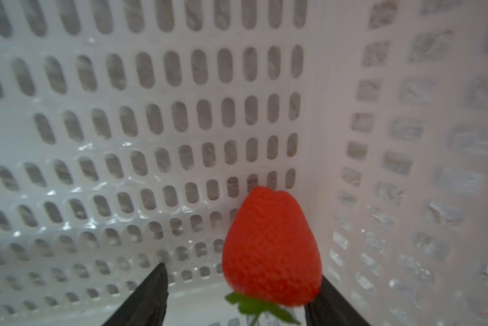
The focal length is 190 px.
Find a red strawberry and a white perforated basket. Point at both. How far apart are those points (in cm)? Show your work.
Red strawberry: pixel (272, 264), depth ≈ 6.8 cm
White perforated basket: pixel (150, 107), depth ≈ 7.6 cm
Gap in the image plane ≈ 7.3 cm
Depth gap = 7.6 - 6.8 = 0.8 cm
Straight-line distance = √(gap in the image plane² + depth gap²) = √(7.3² + 0.8²) = 7.3 cm
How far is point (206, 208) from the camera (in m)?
0.10
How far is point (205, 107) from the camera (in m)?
0.08
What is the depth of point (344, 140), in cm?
8.4
